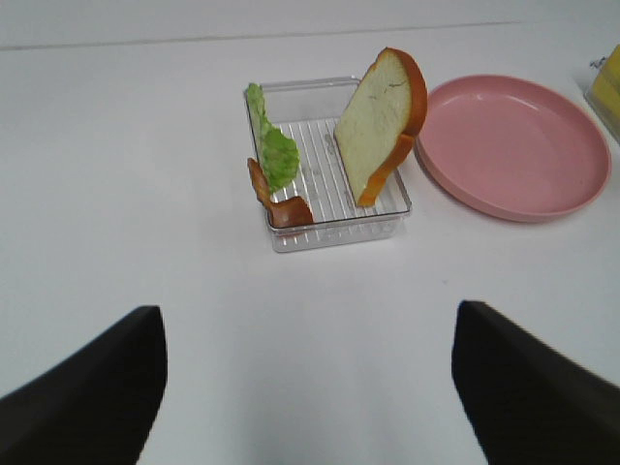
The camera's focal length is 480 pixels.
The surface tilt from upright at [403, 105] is 18°.
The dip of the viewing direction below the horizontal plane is 57°.
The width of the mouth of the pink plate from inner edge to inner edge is 190 millimetres.
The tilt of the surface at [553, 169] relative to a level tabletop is 3°.
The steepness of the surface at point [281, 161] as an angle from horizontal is 8°.
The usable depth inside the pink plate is 25 millimetres.
